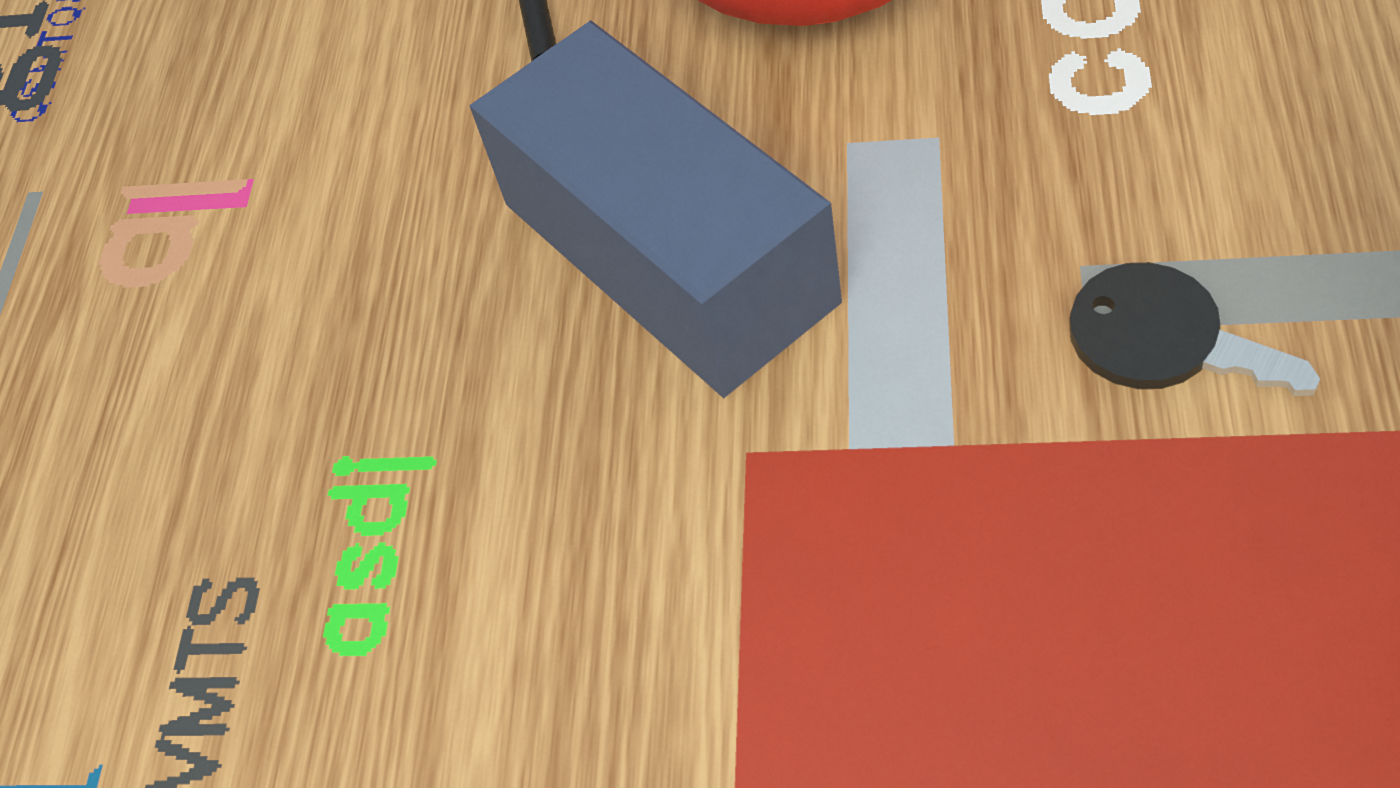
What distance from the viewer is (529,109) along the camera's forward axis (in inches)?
11.83

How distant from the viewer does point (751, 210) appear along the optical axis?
28.0 cm

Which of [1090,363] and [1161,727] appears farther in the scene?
[1090,363]

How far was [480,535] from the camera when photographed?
28.8cm

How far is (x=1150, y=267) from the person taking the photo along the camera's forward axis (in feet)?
0.972

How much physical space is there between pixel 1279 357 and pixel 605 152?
4.94 inches

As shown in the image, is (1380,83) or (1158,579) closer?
(1158,579)

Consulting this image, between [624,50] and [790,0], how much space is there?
3.6cm

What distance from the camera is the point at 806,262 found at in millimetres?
286

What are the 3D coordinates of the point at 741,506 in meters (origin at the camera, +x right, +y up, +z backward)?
(0.007, -0.020, -0.284)

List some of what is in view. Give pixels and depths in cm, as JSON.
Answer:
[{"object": "key", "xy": [1169, 334], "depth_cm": 28.8}]

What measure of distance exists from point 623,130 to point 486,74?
0.071 m

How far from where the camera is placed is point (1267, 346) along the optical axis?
0.287 metres

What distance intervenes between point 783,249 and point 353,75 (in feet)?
0.428

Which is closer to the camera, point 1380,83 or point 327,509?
point 327,509

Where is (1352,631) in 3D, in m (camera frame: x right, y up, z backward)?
(0.104, -0.038, -0.256)

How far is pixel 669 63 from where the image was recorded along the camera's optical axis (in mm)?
347

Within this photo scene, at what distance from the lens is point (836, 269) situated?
29.5cm
